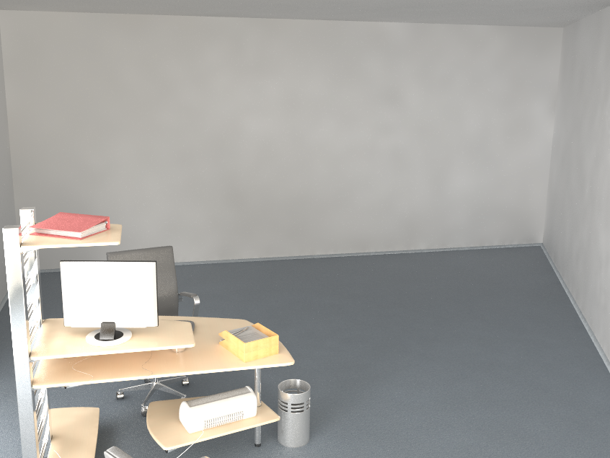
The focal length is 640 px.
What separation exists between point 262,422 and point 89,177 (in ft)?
15.3

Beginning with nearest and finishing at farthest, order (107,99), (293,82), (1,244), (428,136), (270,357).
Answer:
(270,357), (1,244), (107,99), (293,82), (428,136)

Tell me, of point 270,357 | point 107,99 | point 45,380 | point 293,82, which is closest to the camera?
point 45,380

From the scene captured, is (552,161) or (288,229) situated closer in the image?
(288,229)

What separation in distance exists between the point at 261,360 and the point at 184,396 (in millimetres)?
1187

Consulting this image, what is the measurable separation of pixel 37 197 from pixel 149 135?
4.86 feet

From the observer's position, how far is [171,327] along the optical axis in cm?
365

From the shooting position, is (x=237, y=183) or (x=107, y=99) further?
(x=237, y=183)

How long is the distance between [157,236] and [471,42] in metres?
4.72

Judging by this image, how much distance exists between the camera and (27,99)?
7120mm

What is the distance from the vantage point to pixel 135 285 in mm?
3437

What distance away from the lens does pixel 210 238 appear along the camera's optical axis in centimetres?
801

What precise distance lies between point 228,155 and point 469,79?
10.9 feet

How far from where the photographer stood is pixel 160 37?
7.33 m

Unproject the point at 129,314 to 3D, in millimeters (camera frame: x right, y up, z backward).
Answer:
(-958, -468, -3473)

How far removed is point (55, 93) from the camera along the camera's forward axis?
7.18 meters

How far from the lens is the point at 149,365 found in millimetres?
3529

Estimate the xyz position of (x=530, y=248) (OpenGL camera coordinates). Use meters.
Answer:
(3.16, -0.27, -9.05)

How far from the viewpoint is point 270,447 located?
13.4 ft

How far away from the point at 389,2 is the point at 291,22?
2004 mm

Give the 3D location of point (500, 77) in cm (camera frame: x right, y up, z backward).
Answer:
(259, 201, -850)

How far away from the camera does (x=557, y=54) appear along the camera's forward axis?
8629 mm

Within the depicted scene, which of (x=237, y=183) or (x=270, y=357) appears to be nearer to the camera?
(x=270, y=357)
